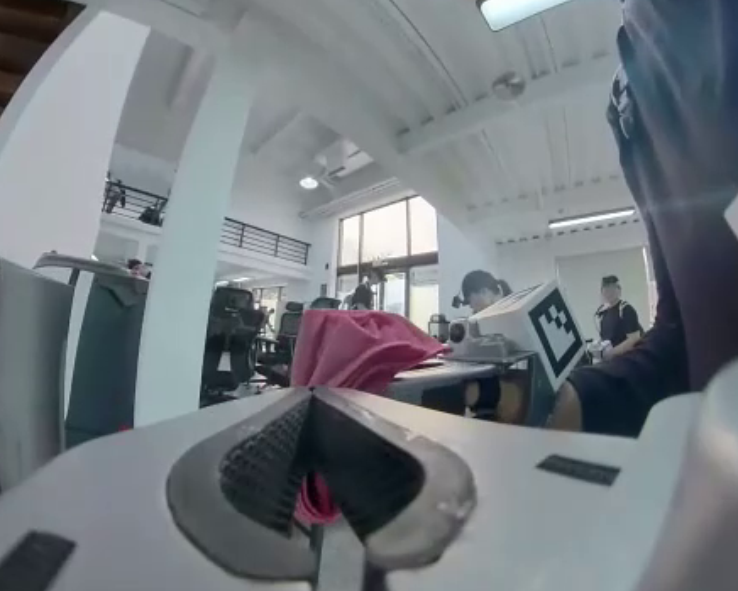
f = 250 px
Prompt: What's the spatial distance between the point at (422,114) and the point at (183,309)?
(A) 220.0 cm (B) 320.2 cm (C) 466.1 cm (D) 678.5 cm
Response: A

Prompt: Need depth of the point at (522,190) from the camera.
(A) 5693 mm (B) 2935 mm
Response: B

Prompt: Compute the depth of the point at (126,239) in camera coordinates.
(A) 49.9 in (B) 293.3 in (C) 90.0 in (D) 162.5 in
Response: D

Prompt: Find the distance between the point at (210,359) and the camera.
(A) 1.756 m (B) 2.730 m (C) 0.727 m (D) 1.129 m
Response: A

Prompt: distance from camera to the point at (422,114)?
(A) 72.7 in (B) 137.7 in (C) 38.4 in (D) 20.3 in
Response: A

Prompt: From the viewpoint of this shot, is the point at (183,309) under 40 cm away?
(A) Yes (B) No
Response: B

